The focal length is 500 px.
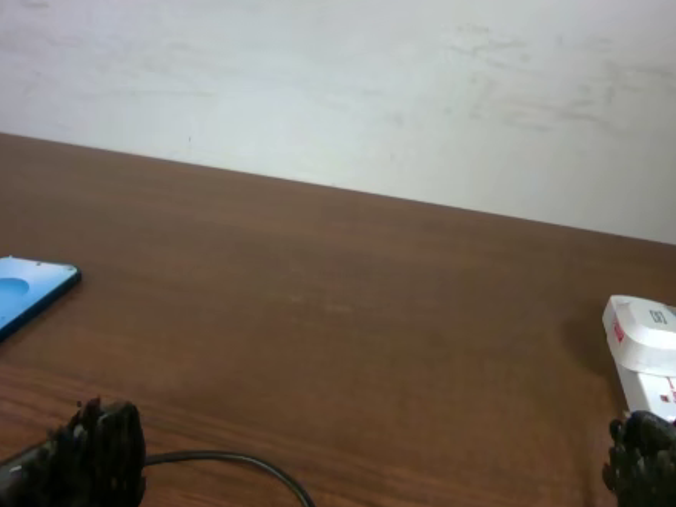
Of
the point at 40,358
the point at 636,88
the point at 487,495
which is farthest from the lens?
the point at 636,88

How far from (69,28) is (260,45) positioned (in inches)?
9.69

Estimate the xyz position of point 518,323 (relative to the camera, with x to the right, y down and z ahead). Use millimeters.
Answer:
(155, 60, 415)

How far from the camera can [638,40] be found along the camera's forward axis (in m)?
0.478

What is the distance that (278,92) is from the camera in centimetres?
60.6

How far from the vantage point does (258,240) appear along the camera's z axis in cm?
51.4

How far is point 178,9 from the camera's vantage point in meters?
0.590

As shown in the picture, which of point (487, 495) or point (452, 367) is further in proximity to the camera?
point (452, 367)

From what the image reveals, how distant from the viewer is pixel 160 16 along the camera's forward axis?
23.60 inches

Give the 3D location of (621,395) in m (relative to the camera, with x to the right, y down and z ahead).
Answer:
(0.207, 0.104, 0.345)

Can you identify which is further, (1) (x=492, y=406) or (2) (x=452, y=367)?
(2) (x=452, y=367)

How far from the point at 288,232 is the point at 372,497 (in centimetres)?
31.0

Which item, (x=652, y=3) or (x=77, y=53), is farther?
(x=77, y=53)

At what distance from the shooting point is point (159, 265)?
463mm

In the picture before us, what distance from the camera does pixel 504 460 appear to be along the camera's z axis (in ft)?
0.963

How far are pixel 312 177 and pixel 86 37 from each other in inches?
12.69

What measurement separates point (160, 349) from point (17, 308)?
0.113 metres

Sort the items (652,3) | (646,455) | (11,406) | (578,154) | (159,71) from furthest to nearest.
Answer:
1. (159,71)
2. (578,154)
3. (652,3)
4. (11,406)
5. (646,455)

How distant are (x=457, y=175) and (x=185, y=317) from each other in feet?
1.177

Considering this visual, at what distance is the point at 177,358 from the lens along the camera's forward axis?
14.18 inches

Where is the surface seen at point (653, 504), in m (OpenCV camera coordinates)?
(0.054, 0.043, 0.080)

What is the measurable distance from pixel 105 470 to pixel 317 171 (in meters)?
0.572

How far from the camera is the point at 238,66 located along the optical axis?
60.3cm
